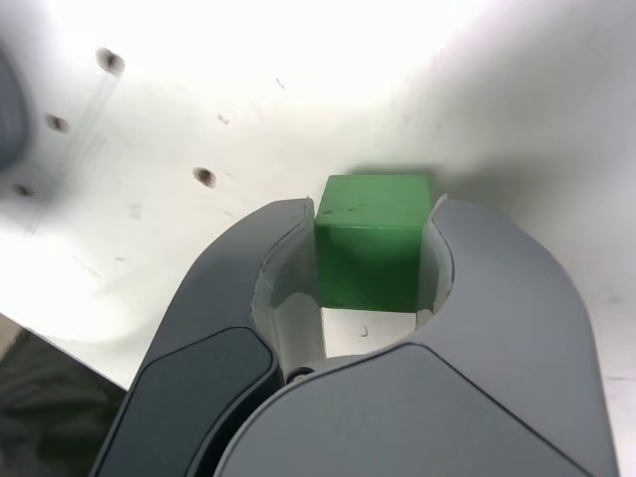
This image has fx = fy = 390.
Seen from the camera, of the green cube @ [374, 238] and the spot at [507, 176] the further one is the spot at [507, 176].
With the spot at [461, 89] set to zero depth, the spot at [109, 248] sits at 8.4 cm.
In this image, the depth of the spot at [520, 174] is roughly 17.5 cm.
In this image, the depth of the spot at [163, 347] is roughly 7.4 cm.
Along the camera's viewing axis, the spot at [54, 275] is 26.8 cm out.
